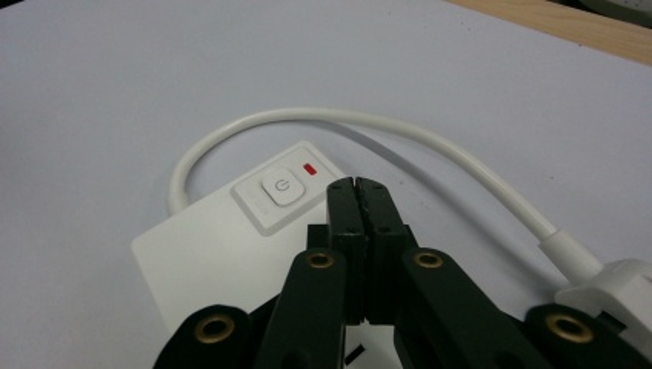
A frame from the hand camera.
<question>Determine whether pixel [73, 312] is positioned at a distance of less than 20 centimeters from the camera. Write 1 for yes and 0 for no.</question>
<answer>1</answer>
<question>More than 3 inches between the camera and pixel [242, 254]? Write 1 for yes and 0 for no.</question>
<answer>1</answer>
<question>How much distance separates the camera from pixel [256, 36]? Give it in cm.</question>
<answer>approx. 25.3 centimeters</answer>
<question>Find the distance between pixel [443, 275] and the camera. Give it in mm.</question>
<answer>approx. 66 millimeters</answer>
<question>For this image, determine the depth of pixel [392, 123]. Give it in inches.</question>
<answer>approx. 6.4 inches</answer>
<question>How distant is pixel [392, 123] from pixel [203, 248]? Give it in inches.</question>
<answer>approx. 4.0 inches</answer>
